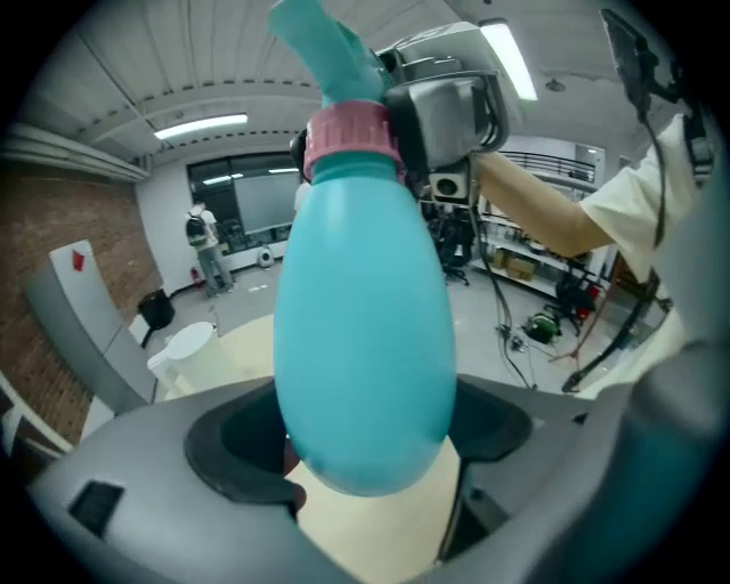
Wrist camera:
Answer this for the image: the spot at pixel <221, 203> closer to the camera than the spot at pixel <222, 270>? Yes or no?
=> No
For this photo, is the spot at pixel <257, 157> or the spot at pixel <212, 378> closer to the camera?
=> The spot at pixel <212, 378>
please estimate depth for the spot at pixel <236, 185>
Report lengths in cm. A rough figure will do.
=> About 312 cm
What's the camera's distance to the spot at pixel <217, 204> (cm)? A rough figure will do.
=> About 302 cm
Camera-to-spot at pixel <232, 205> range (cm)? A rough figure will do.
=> About 325 cm
